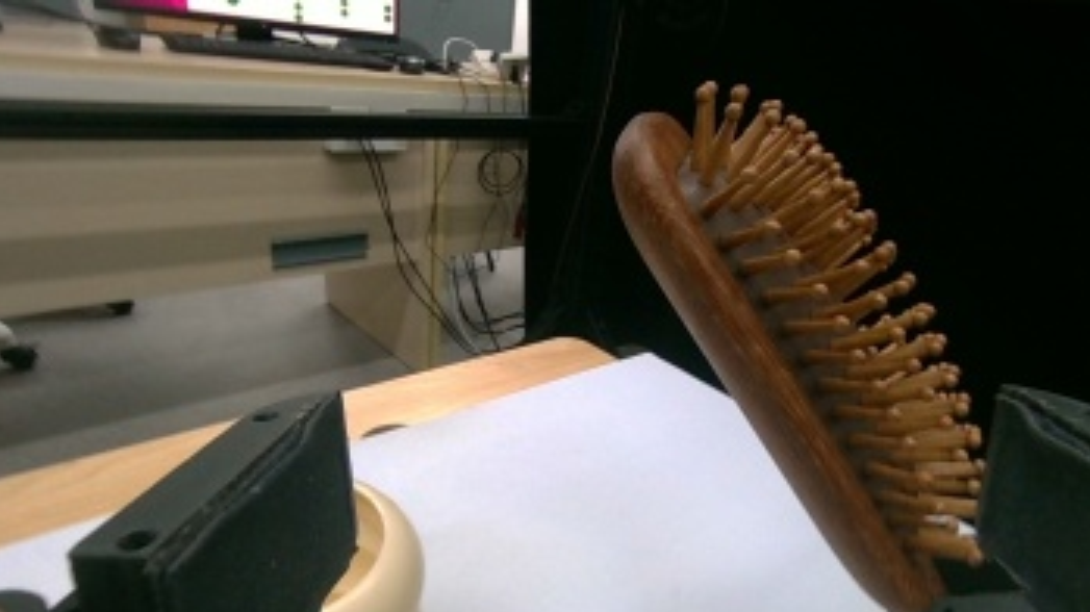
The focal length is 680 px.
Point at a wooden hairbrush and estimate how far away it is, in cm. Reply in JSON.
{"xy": [751, 226], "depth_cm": 13.1}
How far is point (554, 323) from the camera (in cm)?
156.7
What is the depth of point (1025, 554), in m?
0.08
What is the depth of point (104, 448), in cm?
134.1
